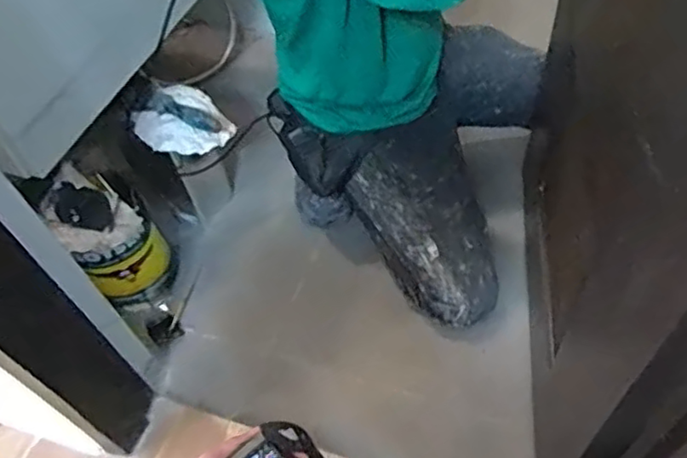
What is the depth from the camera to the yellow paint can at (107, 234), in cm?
112.1
